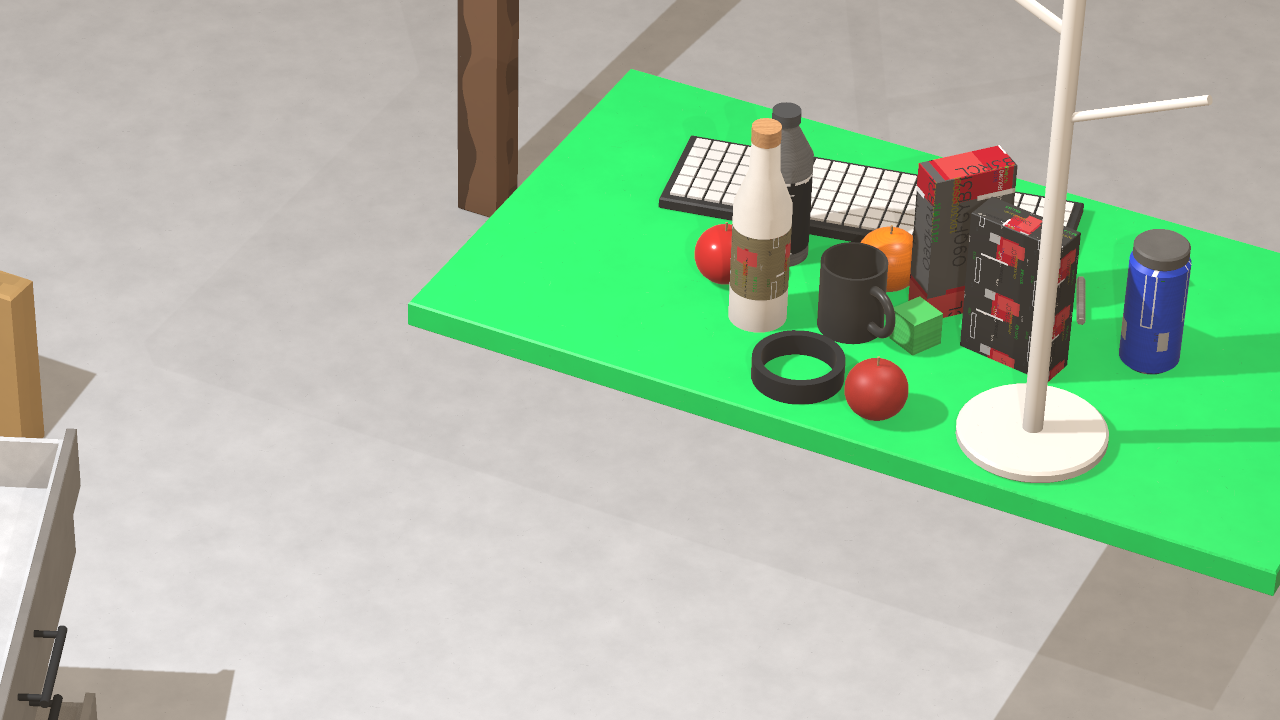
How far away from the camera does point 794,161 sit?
425.0 centimetres

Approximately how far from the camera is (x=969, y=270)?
4.159 m

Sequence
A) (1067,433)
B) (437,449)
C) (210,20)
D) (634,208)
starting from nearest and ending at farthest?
(1067,433) → (634,208) → (437,449) → (210,20)

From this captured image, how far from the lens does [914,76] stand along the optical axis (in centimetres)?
637.0

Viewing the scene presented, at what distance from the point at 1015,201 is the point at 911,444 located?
1.406ft

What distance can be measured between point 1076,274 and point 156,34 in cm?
261.2

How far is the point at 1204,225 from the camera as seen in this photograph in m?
6.058

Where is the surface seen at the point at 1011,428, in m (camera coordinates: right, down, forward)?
(0.366, 0.068, 4.083)

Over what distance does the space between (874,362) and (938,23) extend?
2.475m

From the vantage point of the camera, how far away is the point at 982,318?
164.54 inches

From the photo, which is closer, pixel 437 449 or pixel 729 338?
pixel 729 338

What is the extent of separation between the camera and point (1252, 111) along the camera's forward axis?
6.312 m

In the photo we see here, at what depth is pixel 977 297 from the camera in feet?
13.680

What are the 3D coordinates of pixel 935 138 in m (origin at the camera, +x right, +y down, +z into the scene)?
(0.444, -0.333, 6.230)

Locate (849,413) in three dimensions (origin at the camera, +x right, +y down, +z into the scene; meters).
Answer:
(0.208, 0.053, 4.120)

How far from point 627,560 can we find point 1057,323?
137.0 centimetres

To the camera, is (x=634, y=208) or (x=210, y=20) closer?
(x=634, y=208)

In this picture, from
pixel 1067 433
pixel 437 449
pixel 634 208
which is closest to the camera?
pixel 1067 433

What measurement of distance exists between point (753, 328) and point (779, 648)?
1.112 meters

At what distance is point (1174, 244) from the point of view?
412.0cm

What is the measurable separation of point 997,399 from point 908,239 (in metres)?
0.231

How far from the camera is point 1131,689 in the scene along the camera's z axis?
17.103 ft

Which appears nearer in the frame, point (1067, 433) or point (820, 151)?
point (1067, 433)
